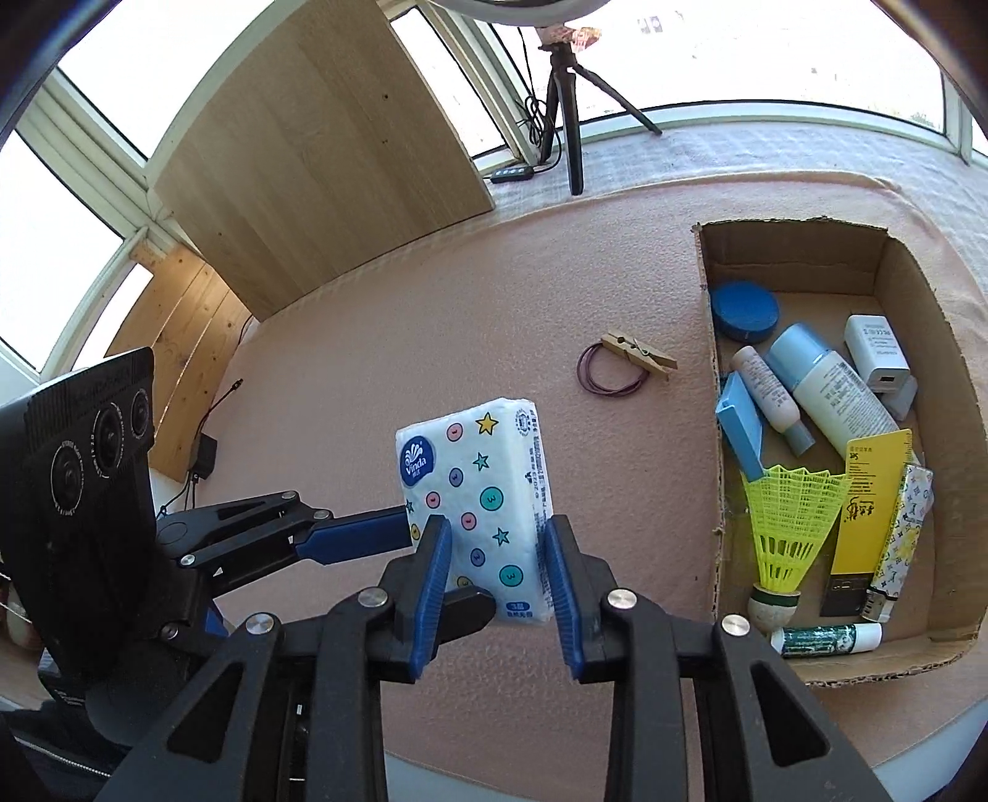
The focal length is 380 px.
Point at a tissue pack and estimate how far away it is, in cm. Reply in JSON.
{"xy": [475, 466], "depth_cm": 12.7}
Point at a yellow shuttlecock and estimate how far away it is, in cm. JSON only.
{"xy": [794, 508], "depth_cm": 12.9}
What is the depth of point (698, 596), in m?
0.172
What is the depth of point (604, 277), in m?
0.300
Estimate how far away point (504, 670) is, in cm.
20.0
